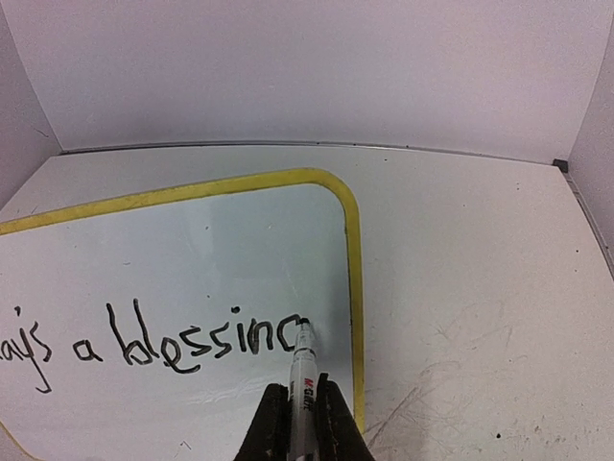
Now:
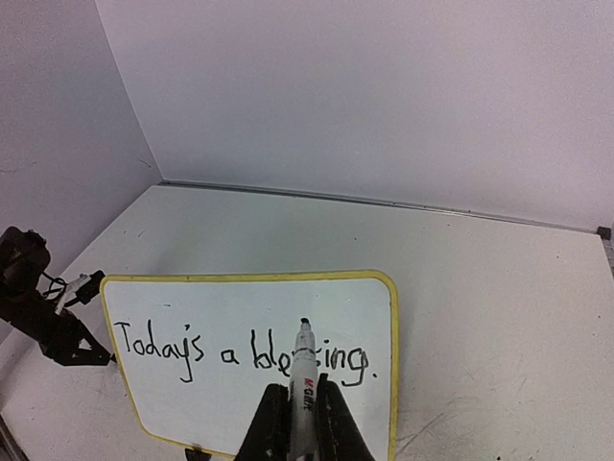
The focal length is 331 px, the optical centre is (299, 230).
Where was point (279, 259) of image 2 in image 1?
hidden
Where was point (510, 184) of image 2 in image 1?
[454, 113]
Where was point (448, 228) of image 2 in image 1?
[386, 163]
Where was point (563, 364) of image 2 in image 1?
[549, 308]
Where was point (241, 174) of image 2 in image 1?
[142, 129]
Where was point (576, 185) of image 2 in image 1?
[527, 113]
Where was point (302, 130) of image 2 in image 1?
[207, 66]
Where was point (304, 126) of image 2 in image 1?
[209, 61]
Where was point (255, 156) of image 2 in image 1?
[156, 105]
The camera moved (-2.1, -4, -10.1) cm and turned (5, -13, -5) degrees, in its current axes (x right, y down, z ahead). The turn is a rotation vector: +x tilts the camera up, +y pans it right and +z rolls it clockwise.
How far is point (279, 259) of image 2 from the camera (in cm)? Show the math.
Same point in image 1: hidden, so can't triangulate
Estimated depth ≈ 56.5 cm
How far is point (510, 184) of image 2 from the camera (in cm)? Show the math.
Same point in image 1: (454, 113)
Lens distortion: too large to triangulate
Estimated depth ≈ 51.8 cm
